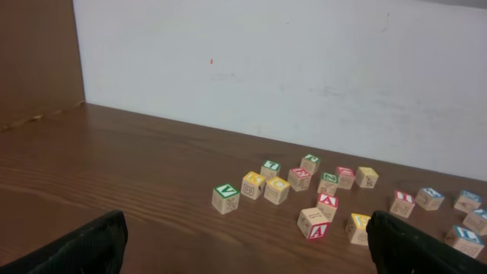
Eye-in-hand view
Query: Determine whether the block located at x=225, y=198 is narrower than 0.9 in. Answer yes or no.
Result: No
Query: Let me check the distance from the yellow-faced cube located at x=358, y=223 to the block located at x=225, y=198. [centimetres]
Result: 19.1 cm
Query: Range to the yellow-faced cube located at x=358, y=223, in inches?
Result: 13.7 in
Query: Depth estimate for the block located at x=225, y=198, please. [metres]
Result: 0.358 m
